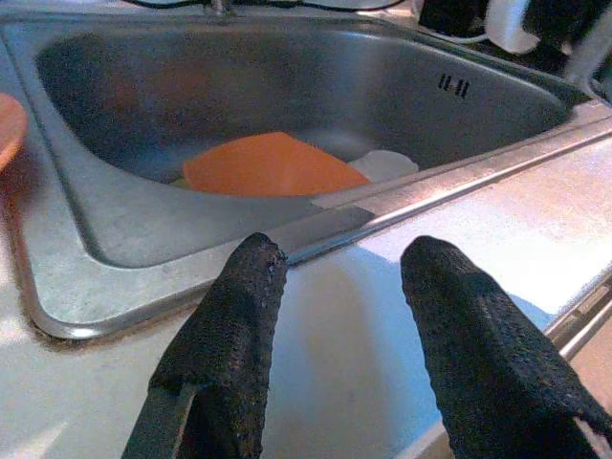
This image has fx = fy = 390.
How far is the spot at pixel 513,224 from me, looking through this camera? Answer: approximately 20 cm
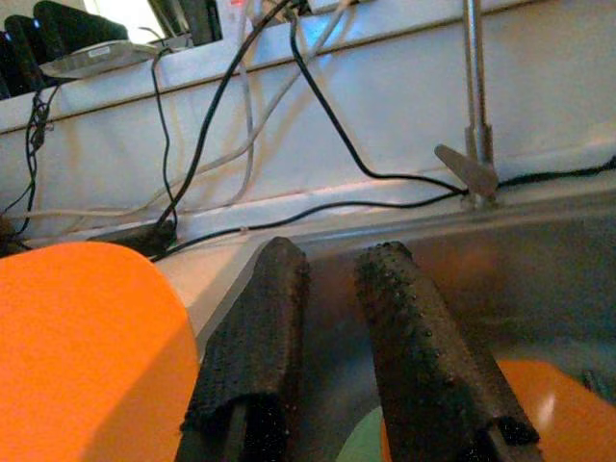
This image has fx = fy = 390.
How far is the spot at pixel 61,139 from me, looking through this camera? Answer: approximately 54 cm
